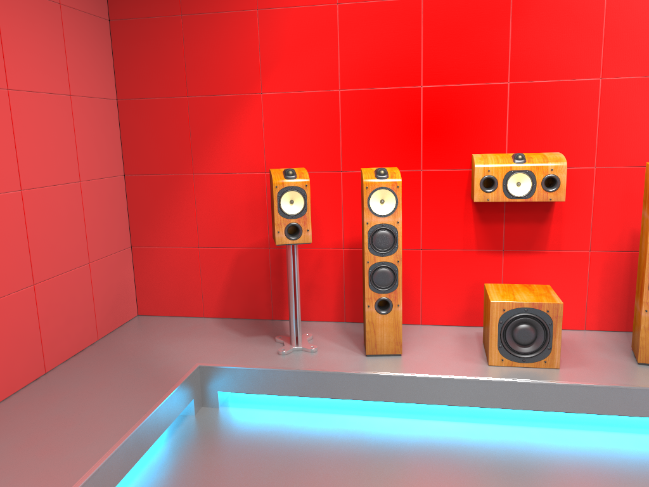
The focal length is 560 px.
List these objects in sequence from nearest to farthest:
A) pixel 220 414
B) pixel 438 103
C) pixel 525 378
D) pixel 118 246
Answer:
pixel 525 378 → pixel 220 414 → pixel 438 103 → pixel 118 246

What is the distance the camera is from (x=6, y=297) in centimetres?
278

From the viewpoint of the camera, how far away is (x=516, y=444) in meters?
2.70

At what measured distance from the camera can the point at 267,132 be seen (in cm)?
360

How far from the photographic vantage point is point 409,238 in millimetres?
3562

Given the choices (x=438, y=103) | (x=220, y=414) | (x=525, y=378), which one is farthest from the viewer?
(x=438, y=103)

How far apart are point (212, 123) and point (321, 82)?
0.76 m

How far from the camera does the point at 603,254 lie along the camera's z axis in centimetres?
336

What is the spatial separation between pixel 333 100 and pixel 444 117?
68cm

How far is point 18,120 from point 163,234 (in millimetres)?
1247

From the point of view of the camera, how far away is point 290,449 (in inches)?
107

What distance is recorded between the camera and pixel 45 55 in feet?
9.99

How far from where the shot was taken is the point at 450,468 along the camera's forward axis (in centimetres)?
253

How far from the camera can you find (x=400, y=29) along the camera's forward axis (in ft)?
10.9

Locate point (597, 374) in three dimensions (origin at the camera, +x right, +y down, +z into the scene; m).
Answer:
(1.39, 0.67, 2.86)

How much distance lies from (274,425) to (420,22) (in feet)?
7.95

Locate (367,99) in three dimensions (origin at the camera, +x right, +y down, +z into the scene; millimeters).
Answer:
(266, -882, 3440)

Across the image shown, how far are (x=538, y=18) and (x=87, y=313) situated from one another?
10.4 feet

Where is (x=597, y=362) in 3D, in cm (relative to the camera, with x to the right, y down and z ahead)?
(146, 63, 300)

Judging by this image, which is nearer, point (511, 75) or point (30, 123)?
point (30, 123)

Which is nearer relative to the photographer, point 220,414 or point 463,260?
point 220,414

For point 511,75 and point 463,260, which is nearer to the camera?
point 511,75

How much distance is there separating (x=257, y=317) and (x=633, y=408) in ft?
7.48
